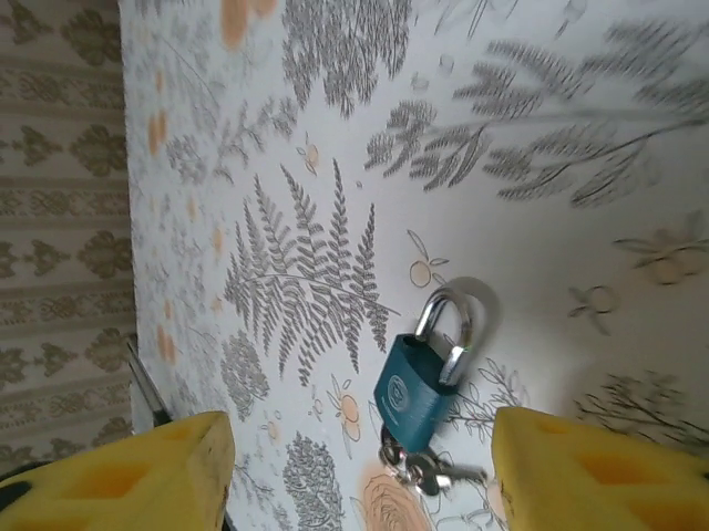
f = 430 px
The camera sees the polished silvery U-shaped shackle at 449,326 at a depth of 120 millimeters.
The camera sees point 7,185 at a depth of 527 millimeters.
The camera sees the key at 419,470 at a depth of 132 millimeters.
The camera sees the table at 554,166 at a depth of 92 millimeters.
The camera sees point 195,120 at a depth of 293 millimeters.
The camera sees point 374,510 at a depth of 156 millimeters.
